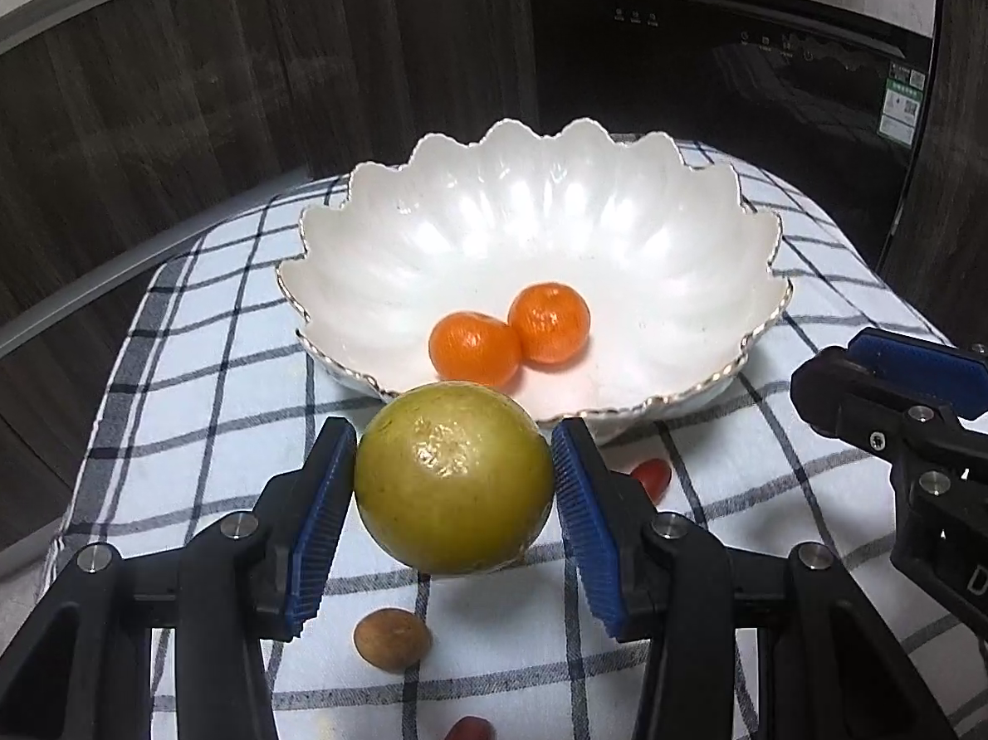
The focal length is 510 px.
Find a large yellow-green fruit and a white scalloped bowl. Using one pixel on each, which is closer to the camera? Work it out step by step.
Large yellow-green fruit: at (452, 474), depth ≈ 9.7 cm
White scalloped bowl: at (664, 250), depth ≈ 33.0 cm
Compare the depths: 9.7 < 33.0
Closer to the camera: large yellow-green fruit
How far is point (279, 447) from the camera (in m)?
0.256
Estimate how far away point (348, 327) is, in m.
0.284
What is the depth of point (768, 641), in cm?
5.8
